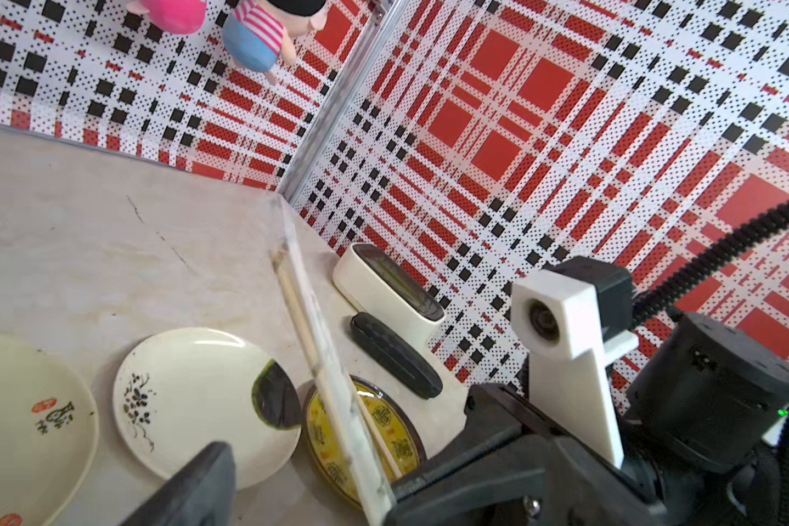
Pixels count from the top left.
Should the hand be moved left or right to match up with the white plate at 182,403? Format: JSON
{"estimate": "left"}
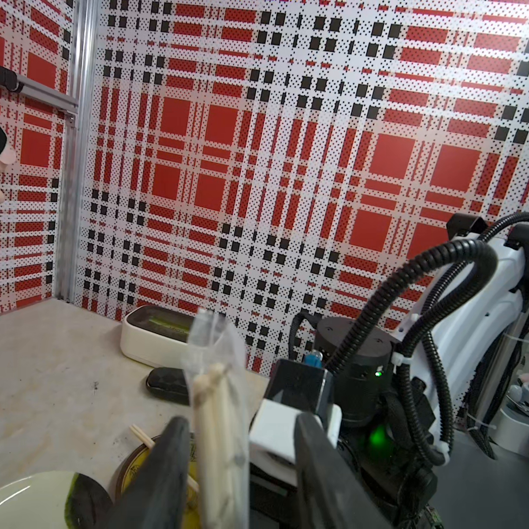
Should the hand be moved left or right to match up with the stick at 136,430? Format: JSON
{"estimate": "left"}
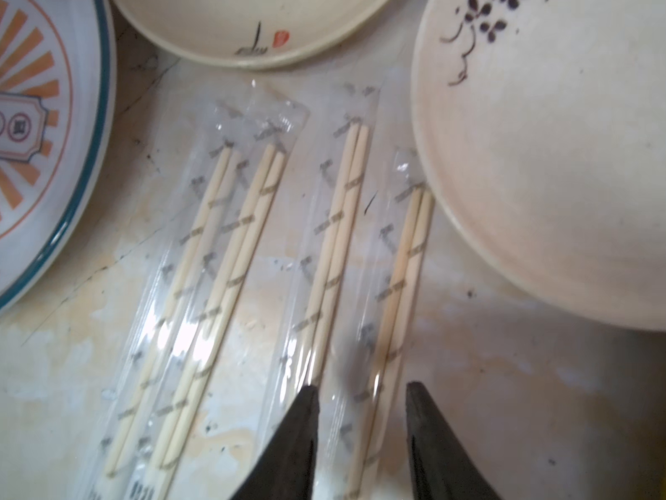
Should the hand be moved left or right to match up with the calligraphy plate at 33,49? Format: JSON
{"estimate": "left"}
